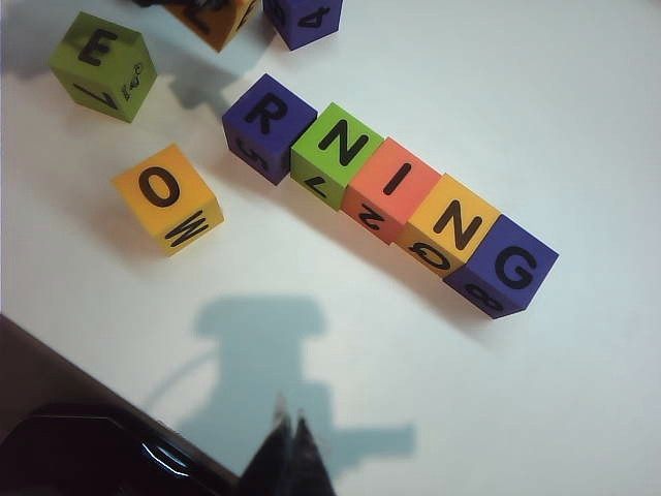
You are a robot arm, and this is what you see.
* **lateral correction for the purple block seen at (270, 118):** Left.
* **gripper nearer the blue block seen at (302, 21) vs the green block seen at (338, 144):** The green block.
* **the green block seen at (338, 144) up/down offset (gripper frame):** Down: 32 millimeters.
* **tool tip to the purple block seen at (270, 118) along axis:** 273 millimeters.
